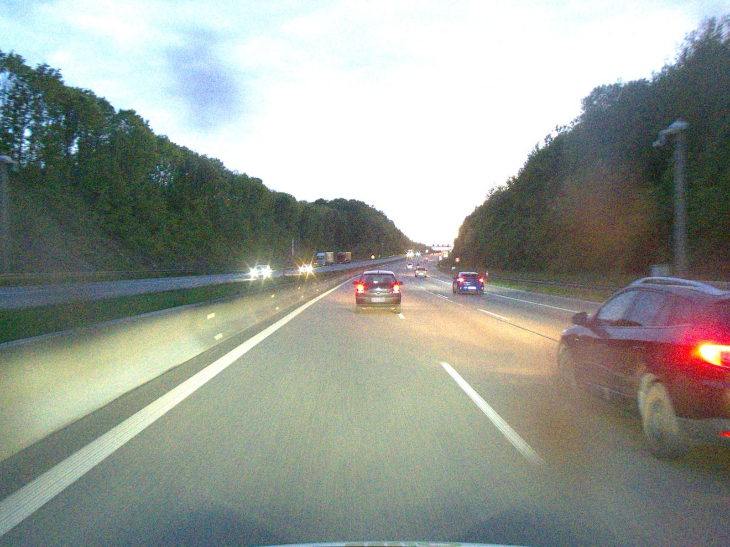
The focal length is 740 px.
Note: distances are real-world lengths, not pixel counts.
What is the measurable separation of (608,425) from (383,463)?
2808 millimetres

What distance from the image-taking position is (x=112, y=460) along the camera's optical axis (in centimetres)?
578

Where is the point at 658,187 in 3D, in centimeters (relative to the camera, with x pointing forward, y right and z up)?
(6619, 2635, 736)

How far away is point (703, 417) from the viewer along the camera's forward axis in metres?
5.61

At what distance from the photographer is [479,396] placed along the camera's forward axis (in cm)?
900

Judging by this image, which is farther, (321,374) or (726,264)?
(726,264)

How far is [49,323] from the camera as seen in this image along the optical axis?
8.26 meters

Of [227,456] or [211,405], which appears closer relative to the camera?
[227,456]

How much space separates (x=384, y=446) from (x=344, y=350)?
7.40 metres

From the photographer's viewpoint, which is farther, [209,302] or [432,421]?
[209,302]

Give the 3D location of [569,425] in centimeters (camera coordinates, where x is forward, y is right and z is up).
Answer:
(742, 205, -146)

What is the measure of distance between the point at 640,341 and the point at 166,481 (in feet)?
14.3

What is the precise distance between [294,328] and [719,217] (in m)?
30.6

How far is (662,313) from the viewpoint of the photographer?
6.73 meters

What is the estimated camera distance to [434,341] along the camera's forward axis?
1587 centimetres

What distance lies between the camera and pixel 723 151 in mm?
51855

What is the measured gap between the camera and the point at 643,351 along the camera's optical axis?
653 centimetres

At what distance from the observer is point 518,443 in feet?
21.5

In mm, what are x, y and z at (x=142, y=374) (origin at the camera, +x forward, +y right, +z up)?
(9473, -2867, -1233)

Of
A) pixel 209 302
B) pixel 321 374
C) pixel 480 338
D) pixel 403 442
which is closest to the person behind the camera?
pixel 403 442

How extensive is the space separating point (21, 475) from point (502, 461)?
3656 mm

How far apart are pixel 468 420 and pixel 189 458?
9.71 feet

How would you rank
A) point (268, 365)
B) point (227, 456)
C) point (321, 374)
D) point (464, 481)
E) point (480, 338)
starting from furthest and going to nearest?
1. point (480, 338)
2. point (268, 365)
3. point (321, 374)
4. point (227, 456)
5. point (464, 481)
